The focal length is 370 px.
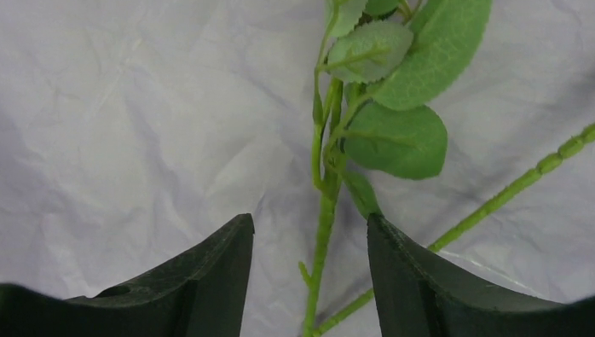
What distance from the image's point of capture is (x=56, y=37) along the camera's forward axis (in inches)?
7.10

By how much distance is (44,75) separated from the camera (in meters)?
0.186

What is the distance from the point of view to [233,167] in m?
0.184

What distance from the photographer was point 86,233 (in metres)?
0.206

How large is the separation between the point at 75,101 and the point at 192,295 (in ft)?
0.510

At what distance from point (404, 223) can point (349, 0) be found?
108 millimetres

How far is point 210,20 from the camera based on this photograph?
0.168m

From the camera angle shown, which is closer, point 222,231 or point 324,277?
point 222,231

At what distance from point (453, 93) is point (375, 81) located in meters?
0.059

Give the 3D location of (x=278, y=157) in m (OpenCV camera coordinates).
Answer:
(-0.009, -0.005, 0.180)

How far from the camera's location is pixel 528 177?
144mm

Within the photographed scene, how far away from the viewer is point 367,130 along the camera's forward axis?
0.124 metres

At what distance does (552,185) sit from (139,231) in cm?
20.7

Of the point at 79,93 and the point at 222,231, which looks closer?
the point at 222,231

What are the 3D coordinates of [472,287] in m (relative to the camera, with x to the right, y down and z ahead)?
(0.036, 0.025, 0.075)

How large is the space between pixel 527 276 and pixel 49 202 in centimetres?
25.2

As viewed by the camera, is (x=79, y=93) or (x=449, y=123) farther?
(x=79, y=93)

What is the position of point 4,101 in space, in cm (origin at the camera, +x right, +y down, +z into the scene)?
(-14.9, -3.4, 19.3)

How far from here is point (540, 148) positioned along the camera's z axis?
159 mm

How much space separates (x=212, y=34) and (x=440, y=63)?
0.347 ft

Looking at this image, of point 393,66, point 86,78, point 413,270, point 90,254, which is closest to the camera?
point 413,270

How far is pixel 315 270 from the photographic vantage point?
18.4cm

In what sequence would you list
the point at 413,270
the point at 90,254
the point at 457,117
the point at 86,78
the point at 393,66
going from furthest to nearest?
the point at 90,254 > the point at 86,78 > the point at 457,117 > the point at 393,66 > the point at 413,270
